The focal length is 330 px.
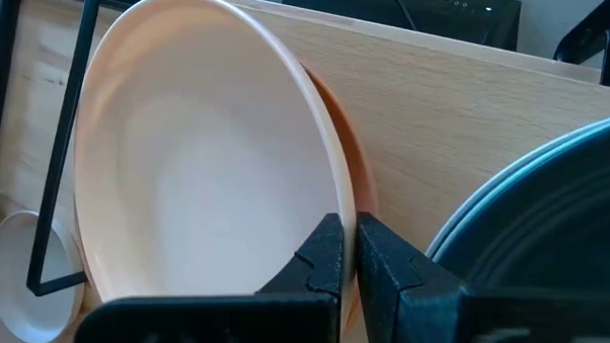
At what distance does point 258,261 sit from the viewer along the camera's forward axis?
5.54 inches

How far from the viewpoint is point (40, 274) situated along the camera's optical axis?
8.07 inches

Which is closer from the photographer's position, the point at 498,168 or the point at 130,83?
the point at 498,168

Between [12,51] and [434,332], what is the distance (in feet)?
2.197

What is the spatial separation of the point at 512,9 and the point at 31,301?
0.906 metres

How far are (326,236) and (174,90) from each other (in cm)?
11.4

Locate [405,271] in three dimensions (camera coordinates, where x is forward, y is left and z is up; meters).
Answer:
(0.066, -0.021, -0.020)

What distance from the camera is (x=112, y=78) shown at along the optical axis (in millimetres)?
172

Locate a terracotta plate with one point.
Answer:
[361, 186]

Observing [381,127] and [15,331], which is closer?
[381,127]

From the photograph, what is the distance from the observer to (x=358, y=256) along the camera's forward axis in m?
0.092

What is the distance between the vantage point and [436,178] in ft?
0.471

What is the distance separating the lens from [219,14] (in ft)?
0.426

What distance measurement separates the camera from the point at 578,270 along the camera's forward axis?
0.343 feet

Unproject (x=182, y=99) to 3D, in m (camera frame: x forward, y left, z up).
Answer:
(0.157, 0.058, 0.034)

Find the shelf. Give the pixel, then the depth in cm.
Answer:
(463, 109), 13.8 cm

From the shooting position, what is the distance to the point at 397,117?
0.489 feet

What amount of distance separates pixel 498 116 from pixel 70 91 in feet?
0.709
